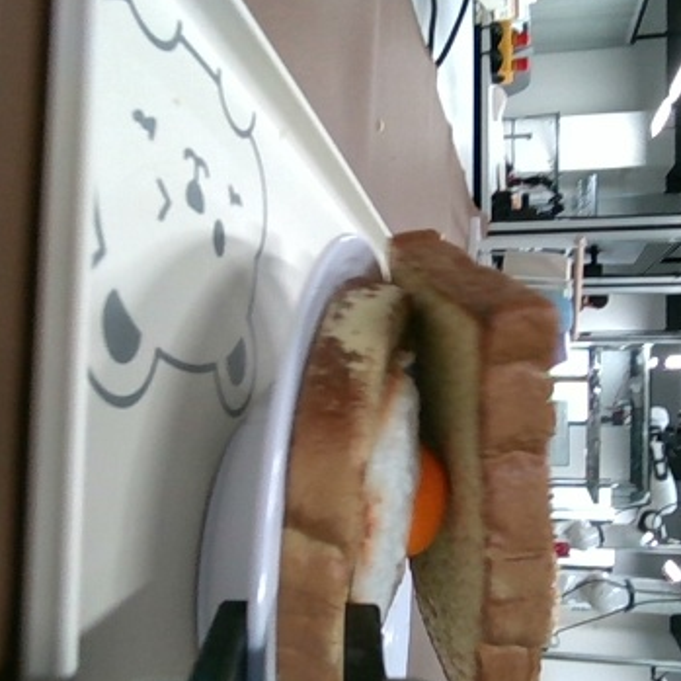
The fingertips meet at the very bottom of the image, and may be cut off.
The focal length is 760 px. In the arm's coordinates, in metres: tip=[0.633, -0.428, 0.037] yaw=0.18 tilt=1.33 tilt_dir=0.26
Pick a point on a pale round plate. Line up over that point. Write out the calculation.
Pale round plate: at (235, 535)
Spot straight below the gripper: (133, 659)
Error right in the image ≈ 0.036 m
Error up in the image ≈ 0.022 m
Image right, in the arm's axes = (cos(yaw), sin(yaw)) = (cos(0.18), sin(0.18)) = (0.984, 0.179)
Image up, in the arm's axes = (-sin(yaw), cos(yaw)) = (-0.179, 0.984)
Move = error right · image right + error up · image up = 0.036 · (0.984, 0.179) + 0.022 · (-0.179, 0.984) = (0.031, 0.028) m
Goal = tip + move = (0.633, -0.428) + (0.031, 0.028) = (0.664, -0.400) m
Distance to move = √(0.031² + 0.028²) = 0.042 m
Lined up to begin with (within 0.02 m)? 0.042 ≥ 0.02, so no
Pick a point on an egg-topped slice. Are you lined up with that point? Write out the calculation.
Egg-topped slice: at (332, 496)
Spot straight below the gripper: (133, 659)
Error right in the image ≈ 0.017 m
Error up in the image ≈ 0.036 m
Image right, in the arm's axes = (cos(yaw), sin(yaw)) = (cos(0.18), sin(0.18)) = (0.984, 0.179)
Image up, in the arm's axes = (-sin(yaw), cos(yaw)) = (-0.179, 0.984)
Move = error right · image right + error up · image up = 0.017 · (0.984, 0.179) + 0.036 · (-0.179, 0.984) = (0.010, 0.038) m
Goal = tip + move = (0.633, -0.428) + (0.010, 0.038) = (0.643, -0.390) m
Distance to move = √(0.010² + 0.038²) = 0.039 m
Lined up (within 0.02 m)? 0.039 ≥ 0.02, so no
